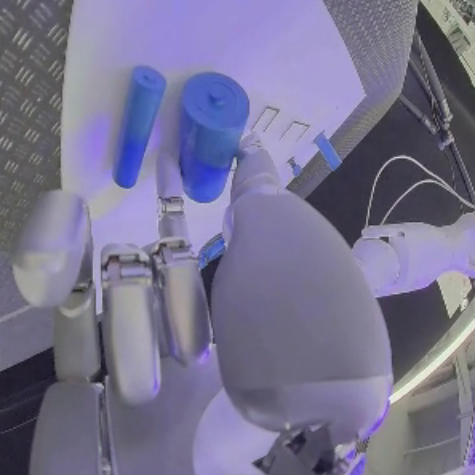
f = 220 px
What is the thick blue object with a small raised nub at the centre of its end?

It is a cylinder shaped like a large battery.

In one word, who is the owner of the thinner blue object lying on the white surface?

Unknown.

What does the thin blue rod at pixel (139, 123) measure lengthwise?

around 5.3 cm

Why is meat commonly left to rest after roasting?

Resting allows the juices to redistribute so that the meat stays moist when it is carved.

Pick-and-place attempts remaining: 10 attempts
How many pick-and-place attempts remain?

There are 10 attempts remaining.

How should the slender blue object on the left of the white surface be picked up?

Grip it gently around its middle.

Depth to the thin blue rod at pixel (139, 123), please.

Close to 8.5 cm.

